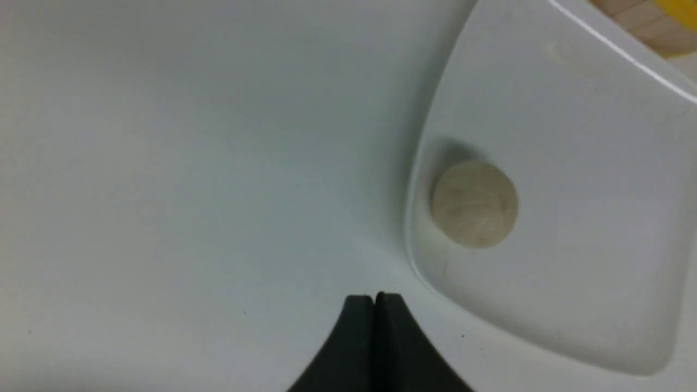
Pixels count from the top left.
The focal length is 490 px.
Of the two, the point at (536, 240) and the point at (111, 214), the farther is the point at (536, 240).
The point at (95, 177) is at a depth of 0.236 metres.
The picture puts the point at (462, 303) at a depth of 0.306 metres.
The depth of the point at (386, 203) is 0.293 metres.
